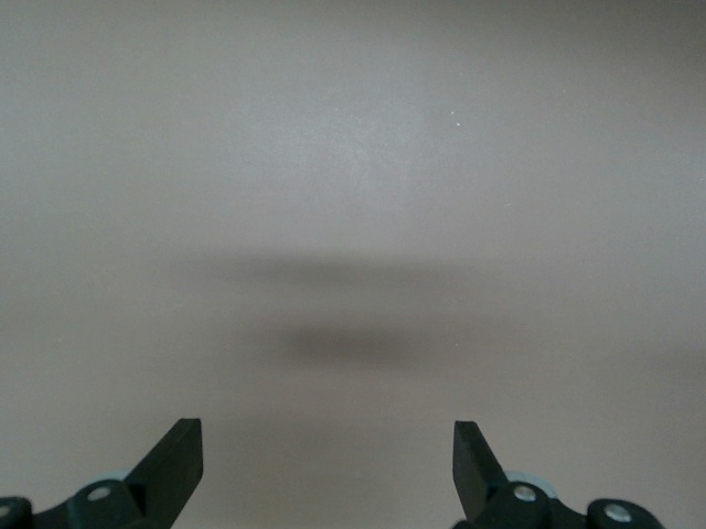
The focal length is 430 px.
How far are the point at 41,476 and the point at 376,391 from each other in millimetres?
401

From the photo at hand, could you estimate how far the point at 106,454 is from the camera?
19.50 inches

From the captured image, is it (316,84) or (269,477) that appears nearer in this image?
(316,84)

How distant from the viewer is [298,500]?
19.68 inches

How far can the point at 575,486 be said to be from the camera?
505mm

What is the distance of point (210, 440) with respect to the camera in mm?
514

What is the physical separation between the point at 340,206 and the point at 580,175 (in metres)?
0.25

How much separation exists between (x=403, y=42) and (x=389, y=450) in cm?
43.8

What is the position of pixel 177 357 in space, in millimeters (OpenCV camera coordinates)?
(-198, 96, 471)

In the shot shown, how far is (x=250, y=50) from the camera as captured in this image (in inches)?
16.56

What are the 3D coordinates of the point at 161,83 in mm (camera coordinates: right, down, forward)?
(-194, -187, 424)

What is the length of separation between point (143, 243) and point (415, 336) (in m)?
0.31

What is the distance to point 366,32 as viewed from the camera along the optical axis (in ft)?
1.38

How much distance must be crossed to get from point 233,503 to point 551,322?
16.55 inches

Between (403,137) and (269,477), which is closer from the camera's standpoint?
(403,137)

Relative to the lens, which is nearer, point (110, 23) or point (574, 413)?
point (110, 23)

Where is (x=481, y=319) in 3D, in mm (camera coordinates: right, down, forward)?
(137, 53, 467)

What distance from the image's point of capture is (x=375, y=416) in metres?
0.48

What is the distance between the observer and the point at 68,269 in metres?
0.45

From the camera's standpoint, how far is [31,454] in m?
0.49

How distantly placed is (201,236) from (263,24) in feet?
0.72
